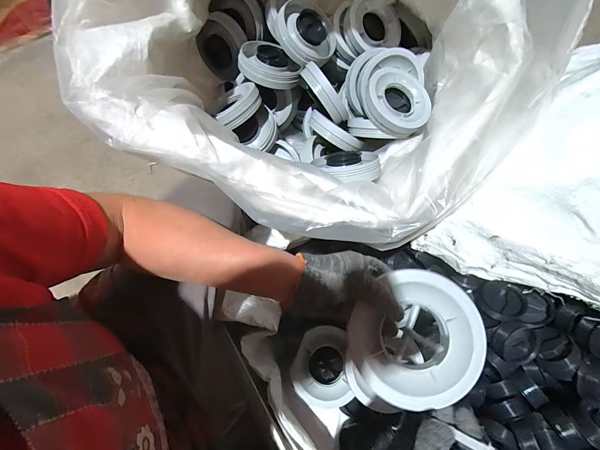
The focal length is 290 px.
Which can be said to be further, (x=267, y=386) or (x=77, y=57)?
(x=267, y=386)

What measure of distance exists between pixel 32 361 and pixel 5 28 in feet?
5.49

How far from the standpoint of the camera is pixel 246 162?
39.9 centimetres

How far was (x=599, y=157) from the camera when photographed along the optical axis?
1.288 feet

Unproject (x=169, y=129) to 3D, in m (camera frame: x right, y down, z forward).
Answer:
(-0.161, -0.118, 0.356)

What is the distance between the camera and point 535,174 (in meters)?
0.42

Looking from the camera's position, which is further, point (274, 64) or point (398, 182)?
point (274, 64)

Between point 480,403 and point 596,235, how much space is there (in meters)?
0.35

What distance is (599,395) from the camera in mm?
480

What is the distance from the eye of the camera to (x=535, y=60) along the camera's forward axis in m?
0.46

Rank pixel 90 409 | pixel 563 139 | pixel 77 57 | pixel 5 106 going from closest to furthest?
pixel 90 409
pixel 77 57
pixel 563 139
pixel 5 106

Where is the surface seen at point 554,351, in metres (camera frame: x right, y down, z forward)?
(0.432, 0.214, 0.487)

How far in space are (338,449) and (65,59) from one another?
777mm

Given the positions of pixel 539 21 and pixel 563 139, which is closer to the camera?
pixel 563 139

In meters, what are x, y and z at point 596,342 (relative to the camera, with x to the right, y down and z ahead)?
(0.504, 0.199, 0.488)

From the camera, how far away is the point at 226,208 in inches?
14.64

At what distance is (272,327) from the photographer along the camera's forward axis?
49.4cm

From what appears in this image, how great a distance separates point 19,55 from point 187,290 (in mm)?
1538

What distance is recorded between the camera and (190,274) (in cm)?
30.9

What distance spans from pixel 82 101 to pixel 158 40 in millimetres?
143

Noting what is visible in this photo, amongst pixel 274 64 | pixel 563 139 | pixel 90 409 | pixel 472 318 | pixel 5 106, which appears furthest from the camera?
pixel 5 106

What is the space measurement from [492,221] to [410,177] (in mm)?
157

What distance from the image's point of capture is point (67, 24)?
360 millimetres
